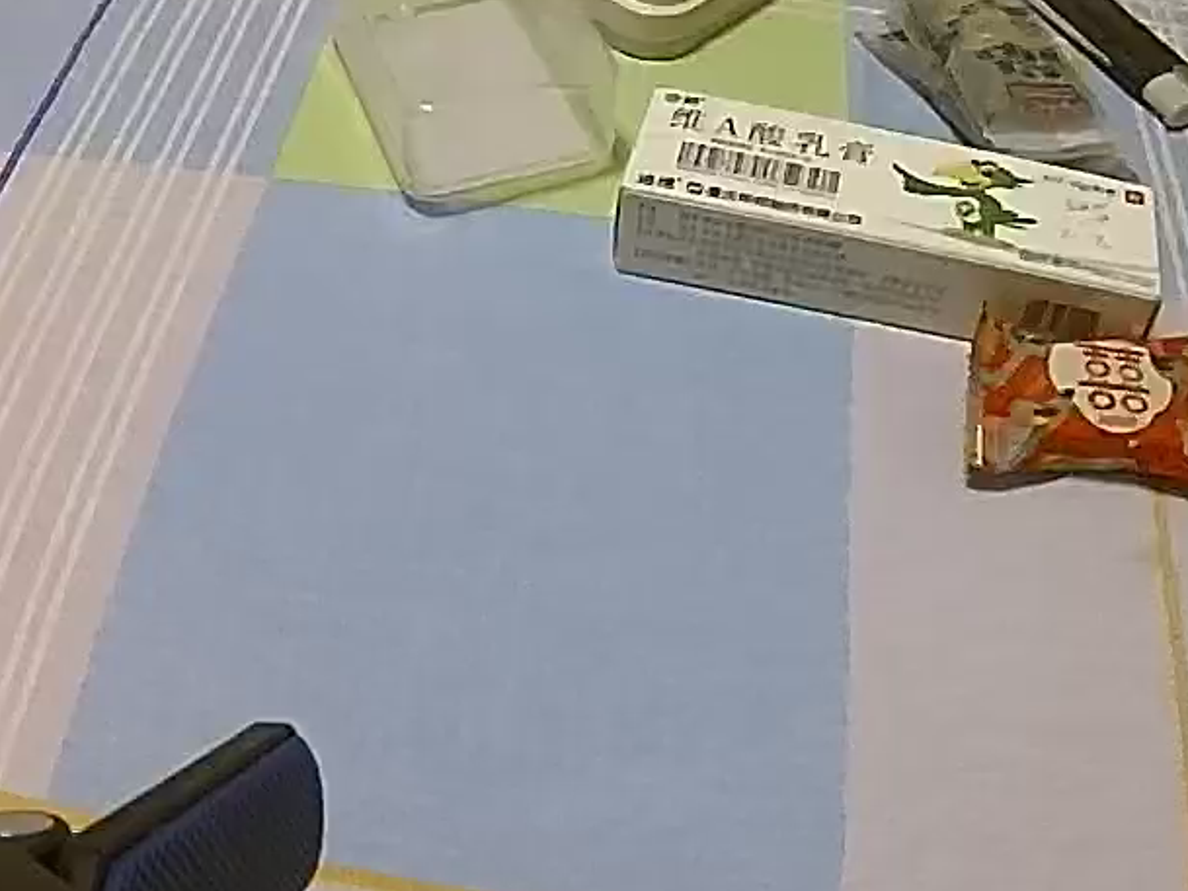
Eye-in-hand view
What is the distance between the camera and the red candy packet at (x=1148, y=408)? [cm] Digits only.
31.7
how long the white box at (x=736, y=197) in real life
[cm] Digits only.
12.3
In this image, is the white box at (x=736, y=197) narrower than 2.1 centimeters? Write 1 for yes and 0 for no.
0
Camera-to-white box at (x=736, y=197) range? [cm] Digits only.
32.5
